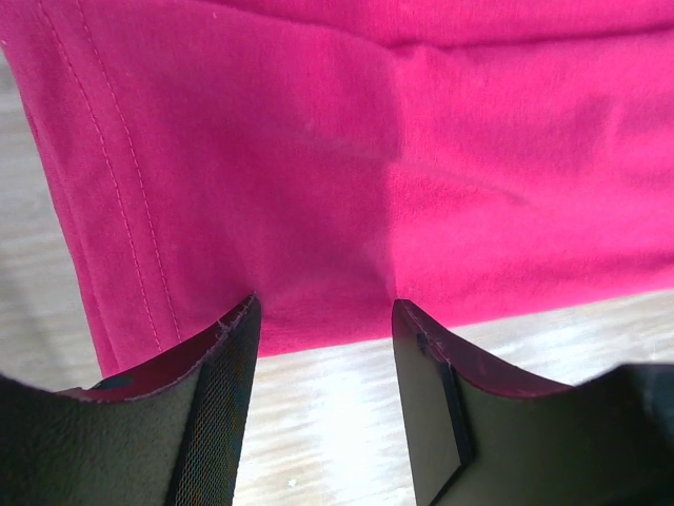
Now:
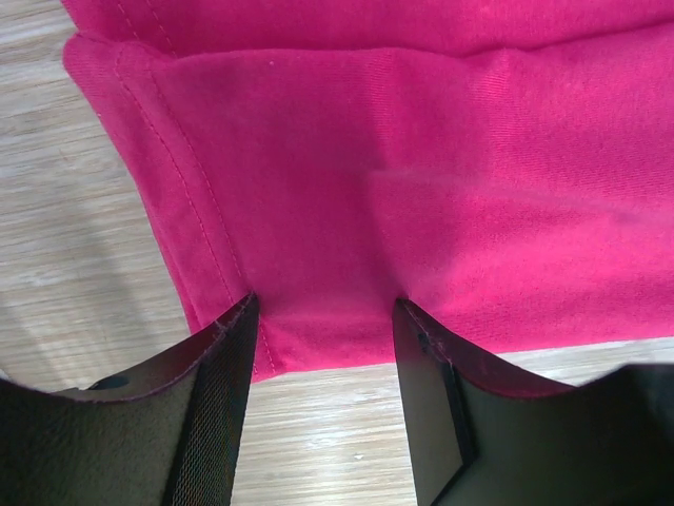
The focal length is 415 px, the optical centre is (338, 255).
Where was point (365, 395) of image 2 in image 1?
[298, 420]
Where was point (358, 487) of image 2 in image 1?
out of view
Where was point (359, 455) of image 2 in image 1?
[292, 482]
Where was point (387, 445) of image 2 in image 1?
[318, 467]
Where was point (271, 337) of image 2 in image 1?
hidden
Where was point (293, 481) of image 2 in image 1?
out of view
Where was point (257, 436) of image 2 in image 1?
hidden
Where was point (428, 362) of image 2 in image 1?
on the gripper
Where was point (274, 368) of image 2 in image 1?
hidden
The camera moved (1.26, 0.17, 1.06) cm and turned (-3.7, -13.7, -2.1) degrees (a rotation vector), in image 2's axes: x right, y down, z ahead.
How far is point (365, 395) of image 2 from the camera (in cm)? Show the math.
Same point in image 1: (298, 420)
Lens distortion: small
Without the rotation = (298, 420) rotated by (3.7, 13.7, 2.1) degrees = (392, 390)
Parallax in x = 392 - 365 = 27 px
Pixels from centre = 392 - 338 = 54 px
Depth = (focal length · move right - pixels from centre · move ahead) / parallax = (415 · 1.26 - 54 · 1.06) / 27 = (522.9 - 57.24) / 27 = 465.66 / 27 = 17.2 cm
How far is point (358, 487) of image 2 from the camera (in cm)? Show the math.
Same point in image 1: out of view, so can't triangulate
Depth by eye ≈ 20.8 cm
